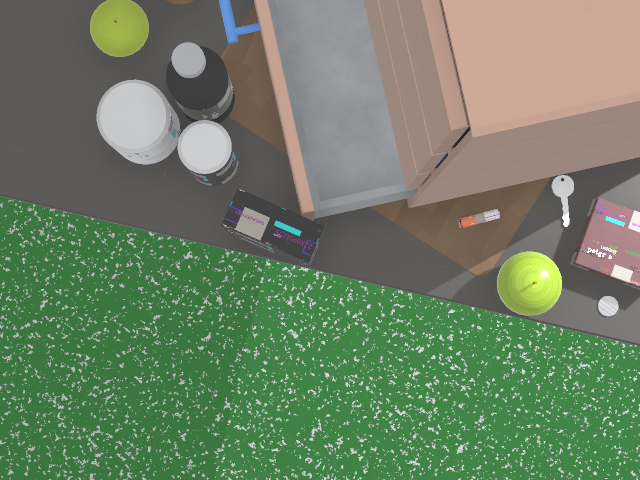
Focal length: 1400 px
Question: Quick one: the coin @ (608, 306) nearer the lens than pixel (421, 429)?
Answer: Yes

Question: Find the distance between the bottle @ (200, 83) and the camera. Answer in feet.
Answer: 4.3

Question: Can you tell how far pixel (160, 151) is from the camera? Answer in feet.
Answer: 4.7

